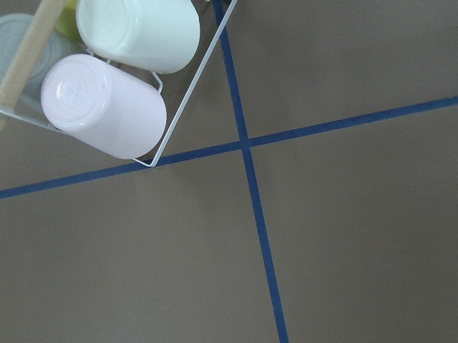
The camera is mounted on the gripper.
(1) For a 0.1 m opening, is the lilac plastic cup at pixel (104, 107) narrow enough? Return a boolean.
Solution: true
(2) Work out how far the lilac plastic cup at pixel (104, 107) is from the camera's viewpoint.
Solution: 23.6 cm
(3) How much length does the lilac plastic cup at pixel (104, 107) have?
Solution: 10.0 cm
